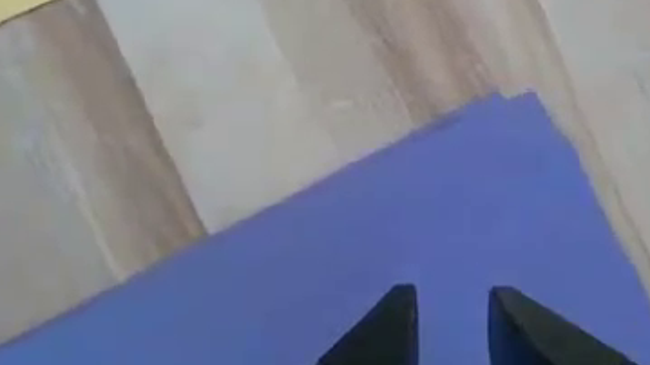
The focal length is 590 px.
Looking at this photo, what's the depth of pixel column 71, row 174?
[A] 394 millimeters [B] 204 millimeters
[B] 204 millimeters

Estimate the distance between the camera and pixel column 640, row 131.
[A] 132 millimeters [B] 91 millimeters [C] 194 millimeters
[C] 194 millimeters

Tell me if pixel column 290, row 51 is nearer to the camera than 510 millimeters.
[A] No [B] Yes
[B] Yes

